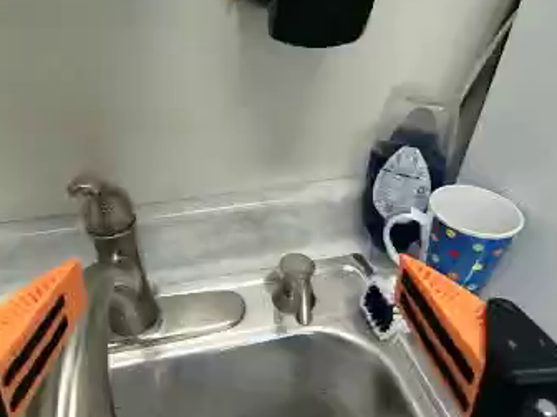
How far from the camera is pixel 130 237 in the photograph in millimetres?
372

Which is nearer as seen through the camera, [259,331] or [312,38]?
[312,38]

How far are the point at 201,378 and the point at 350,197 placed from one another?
0.29 meters

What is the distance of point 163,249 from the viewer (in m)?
0.51

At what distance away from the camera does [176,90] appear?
0.41 meters

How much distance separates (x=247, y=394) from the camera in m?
0.50

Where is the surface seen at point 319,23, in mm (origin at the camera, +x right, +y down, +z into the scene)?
(33, -151, 317)

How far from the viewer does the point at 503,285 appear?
482 mm

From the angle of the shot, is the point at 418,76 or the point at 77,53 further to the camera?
the point at 418,76

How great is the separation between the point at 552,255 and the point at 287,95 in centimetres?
31.1

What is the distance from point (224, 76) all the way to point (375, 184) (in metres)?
0.23

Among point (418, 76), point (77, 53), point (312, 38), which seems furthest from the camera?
point (418, 76)

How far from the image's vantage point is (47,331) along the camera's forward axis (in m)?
0.15

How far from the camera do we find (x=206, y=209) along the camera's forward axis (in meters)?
0.50

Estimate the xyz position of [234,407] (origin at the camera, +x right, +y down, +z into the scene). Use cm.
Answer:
(-5.6, 24.4, 50.6)

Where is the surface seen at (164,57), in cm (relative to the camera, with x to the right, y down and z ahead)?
(-11.7, -15.6, 38.6)

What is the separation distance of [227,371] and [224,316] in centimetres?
6.1

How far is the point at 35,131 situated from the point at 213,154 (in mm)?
198

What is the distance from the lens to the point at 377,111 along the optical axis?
1.660ft

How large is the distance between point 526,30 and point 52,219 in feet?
1.82

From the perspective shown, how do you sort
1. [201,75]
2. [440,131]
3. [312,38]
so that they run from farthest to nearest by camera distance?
1. [440,131]
2. [201,75]
3. [312,38]

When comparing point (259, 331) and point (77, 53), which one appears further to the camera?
point (259, 331)

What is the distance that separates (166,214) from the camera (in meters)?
0.49
